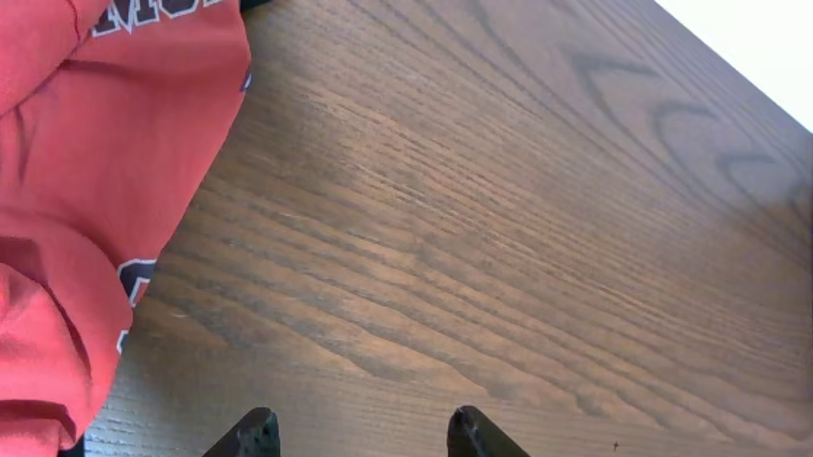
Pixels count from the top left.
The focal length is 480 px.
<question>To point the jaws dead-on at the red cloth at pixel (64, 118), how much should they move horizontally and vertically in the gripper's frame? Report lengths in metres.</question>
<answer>The gripper should go 0.110 m left and 0.044 m up.</answer>
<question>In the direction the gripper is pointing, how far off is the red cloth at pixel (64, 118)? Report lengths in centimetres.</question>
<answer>Around 10.7 cm to go.</answer>
